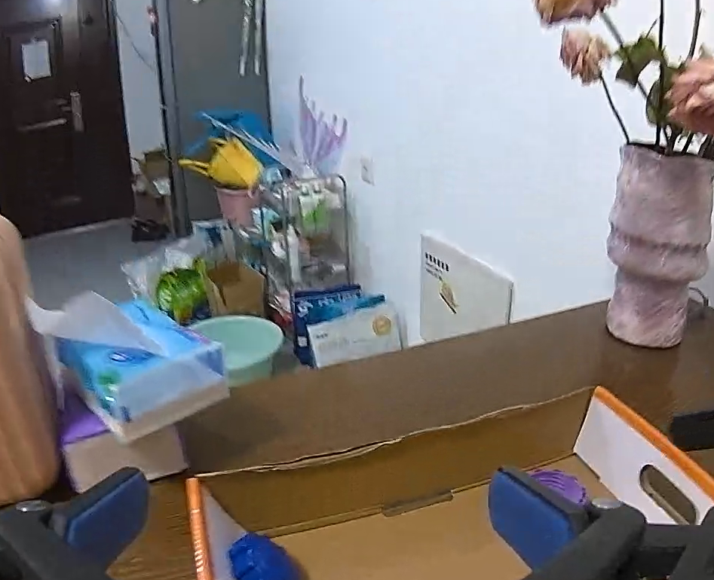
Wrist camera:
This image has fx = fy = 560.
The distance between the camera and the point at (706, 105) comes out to 0.38 m.
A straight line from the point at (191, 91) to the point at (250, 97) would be 0.31 m long.
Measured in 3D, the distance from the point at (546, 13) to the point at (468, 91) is 0.97 m.
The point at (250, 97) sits 2.78 m from the camera.
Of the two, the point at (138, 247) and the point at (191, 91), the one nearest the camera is the point at (191, 91).
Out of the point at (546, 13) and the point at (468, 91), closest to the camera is the point at (546, 13).
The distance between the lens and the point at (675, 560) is 0.07 m.
